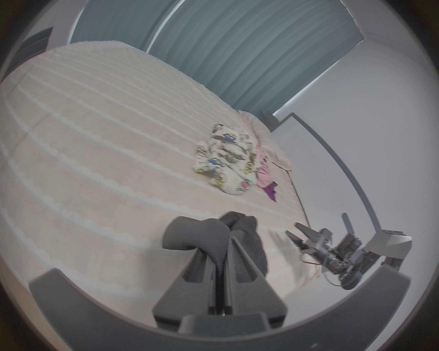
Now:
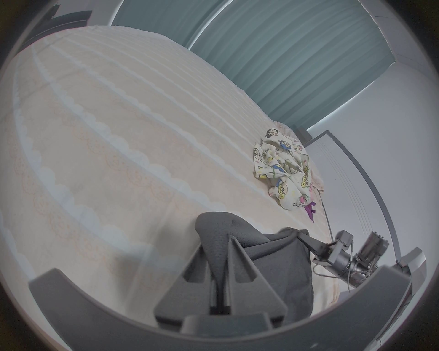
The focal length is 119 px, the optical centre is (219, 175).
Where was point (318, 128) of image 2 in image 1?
[284, 111]
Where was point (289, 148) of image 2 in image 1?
[233, 139]
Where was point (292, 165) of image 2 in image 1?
[235, 154]
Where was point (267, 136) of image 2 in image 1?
[213, 131]
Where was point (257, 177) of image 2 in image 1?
[196, 171]
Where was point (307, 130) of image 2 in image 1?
[273, 114]
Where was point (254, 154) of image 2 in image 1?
[197, 151]
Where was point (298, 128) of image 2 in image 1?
[265, 113]
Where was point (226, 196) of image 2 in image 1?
[161, 192]
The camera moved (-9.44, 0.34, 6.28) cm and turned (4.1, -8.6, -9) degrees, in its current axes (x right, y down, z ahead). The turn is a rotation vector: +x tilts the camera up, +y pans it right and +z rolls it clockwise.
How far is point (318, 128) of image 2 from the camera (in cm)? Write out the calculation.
Match in image 1: (284, 111)
Lens distortion: too large to triangulate
Depth ≈ 116.5 cm
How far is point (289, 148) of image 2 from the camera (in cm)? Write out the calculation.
Match in image 1: (233, 139)
Lens distortion: too large to triangulate
Depth ≈ 34.6 cm
